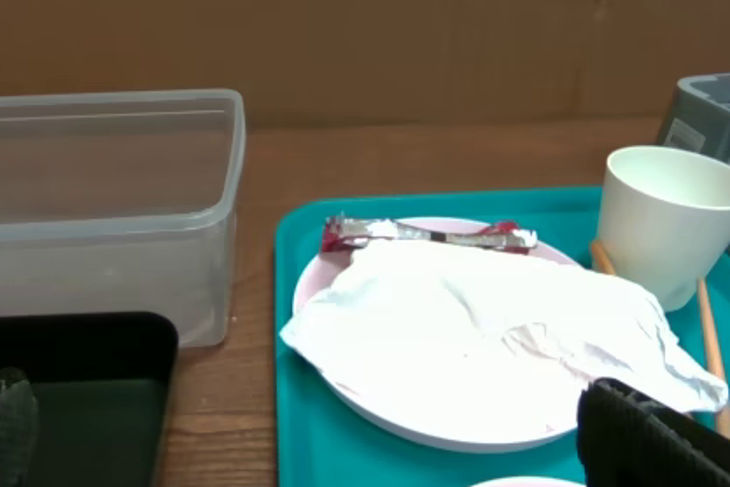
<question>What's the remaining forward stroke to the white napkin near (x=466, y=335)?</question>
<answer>approximately 164mm</answer>
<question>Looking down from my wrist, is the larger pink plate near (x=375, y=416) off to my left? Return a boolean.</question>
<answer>false</answer>
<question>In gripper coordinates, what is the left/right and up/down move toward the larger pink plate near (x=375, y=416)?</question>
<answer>right 31mm and down 132mm</answer>
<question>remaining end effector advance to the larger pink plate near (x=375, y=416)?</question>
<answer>approximately 120mm</answer>
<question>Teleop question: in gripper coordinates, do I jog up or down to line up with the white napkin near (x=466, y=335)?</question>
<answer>down</answer>
